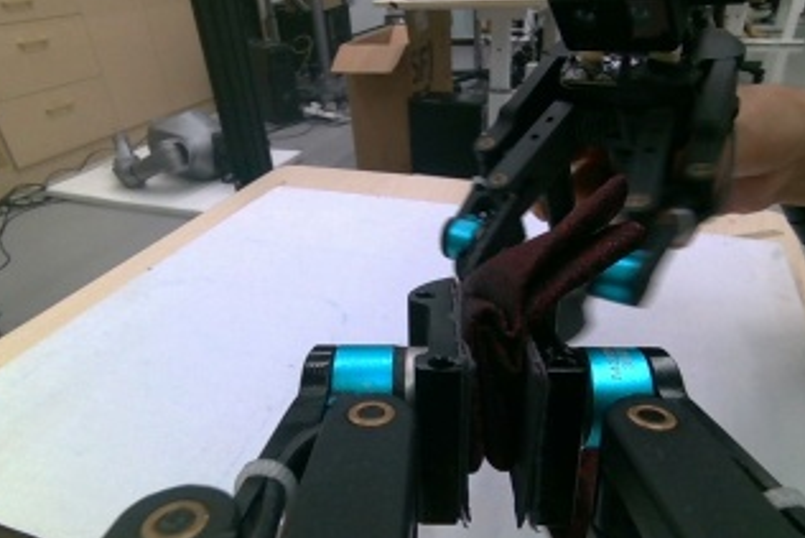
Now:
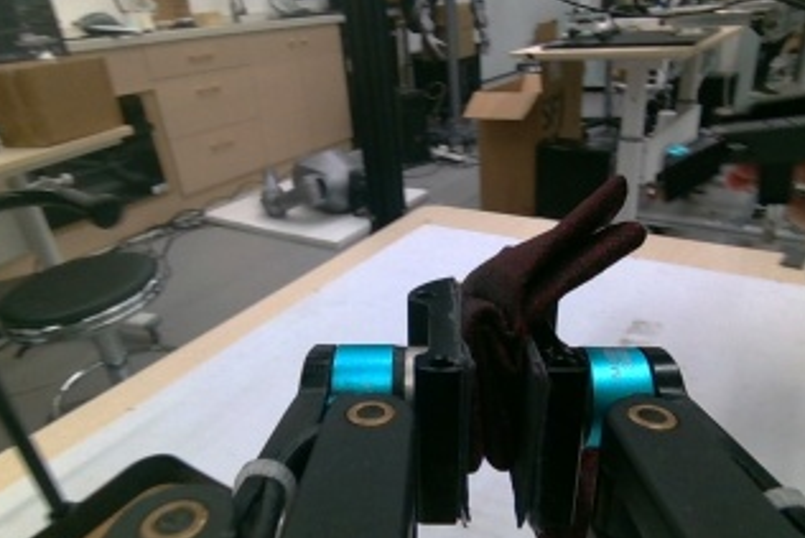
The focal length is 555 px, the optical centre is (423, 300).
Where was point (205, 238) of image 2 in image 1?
[49, 216]
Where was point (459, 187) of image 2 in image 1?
[333, 146]
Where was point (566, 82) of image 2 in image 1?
[433, 33]
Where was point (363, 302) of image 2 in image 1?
[204, 277]
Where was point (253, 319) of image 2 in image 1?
[72, 309]
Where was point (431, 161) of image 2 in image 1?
[304, 121]
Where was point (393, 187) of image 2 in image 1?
[257, 148]
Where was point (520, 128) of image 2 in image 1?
[390, 82]
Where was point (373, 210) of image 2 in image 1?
[237, 174]
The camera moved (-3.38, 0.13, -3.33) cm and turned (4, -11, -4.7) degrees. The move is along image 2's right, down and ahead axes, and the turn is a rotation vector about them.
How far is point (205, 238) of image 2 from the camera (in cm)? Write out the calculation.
Same point in image 1: (49, 216)
Lens distortion: small
Corrected for the turn = (49, 216) rotated by (-4, 11, 4.7) degrees = (196, 239)
Shift in x = 196 - 205 = -9 px, too small to triangulate
Depth ≈ 251.9 cm
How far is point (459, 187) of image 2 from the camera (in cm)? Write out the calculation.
Same point in image 1: (333, 146)
Lens distortion: small
Corrected for the turn = (333, 146) rotated by (-4, 11, 4.7) degrees = (452, 186)
Shift in x = 452 - 459 = -7 px, too small to triangulate
Depth ≈ 293.6 cm
